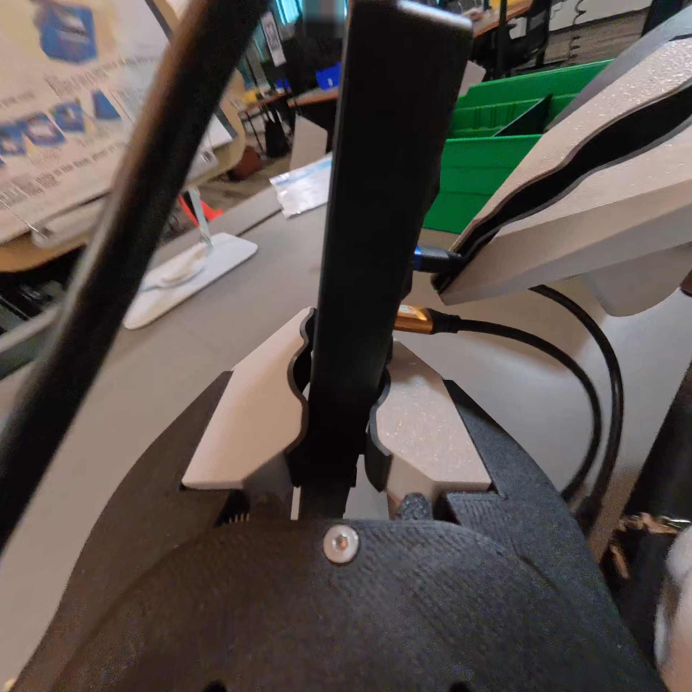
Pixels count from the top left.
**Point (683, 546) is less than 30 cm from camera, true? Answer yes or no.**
yes

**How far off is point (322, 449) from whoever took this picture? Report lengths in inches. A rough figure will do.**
~4 in

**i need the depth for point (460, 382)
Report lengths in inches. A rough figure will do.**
~9 in

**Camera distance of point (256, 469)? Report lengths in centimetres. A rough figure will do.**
~7 cm

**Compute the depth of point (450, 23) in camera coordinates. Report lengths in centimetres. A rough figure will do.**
~5 cm

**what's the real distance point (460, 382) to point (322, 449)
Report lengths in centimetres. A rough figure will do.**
~15 cm

